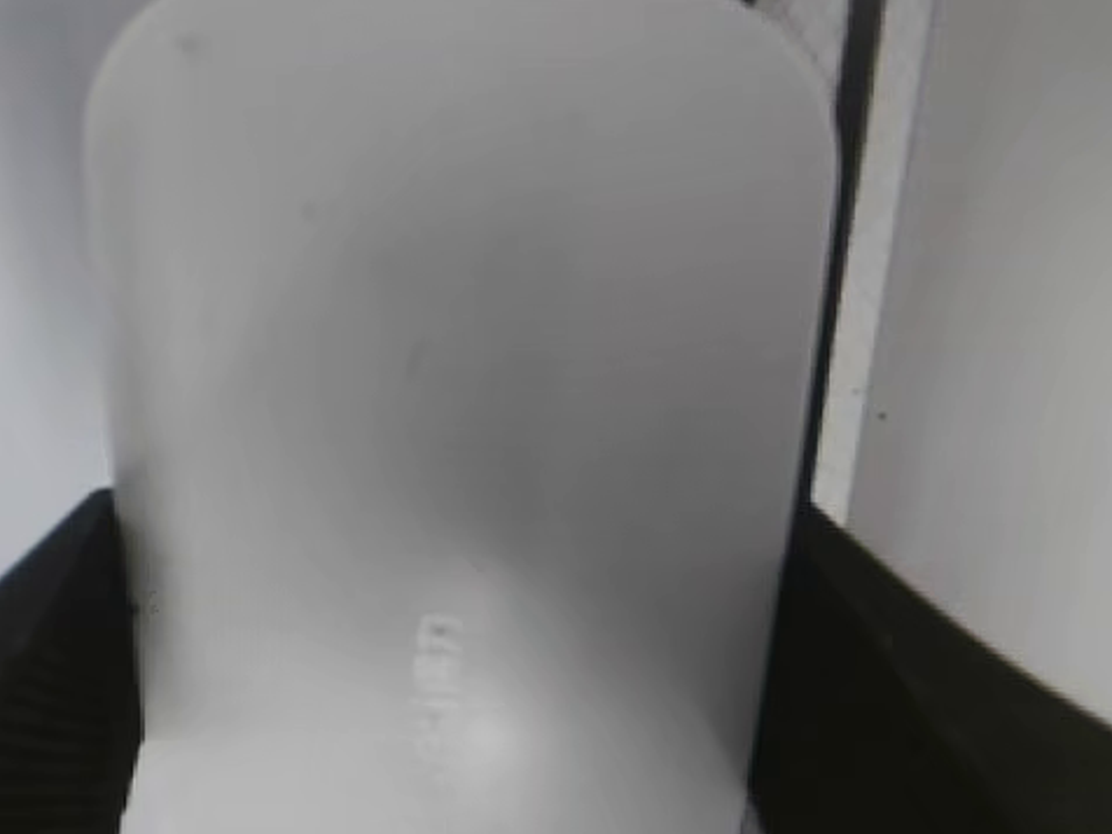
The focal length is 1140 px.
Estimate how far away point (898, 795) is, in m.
0.08
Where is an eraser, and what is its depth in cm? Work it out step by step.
Pixel: (445, 344)
Edge pixels: (115, 445), (800, 445)
Size in the image = 800 − 115 = 685 px
Real size ≈ 6.1 cm
Distance = focal length × real size ÷ size in the image = 1140 × 6.1 ÷ 685 = 10.2 cm
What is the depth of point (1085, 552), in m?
0.15
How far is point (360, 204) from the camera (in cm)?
9.5
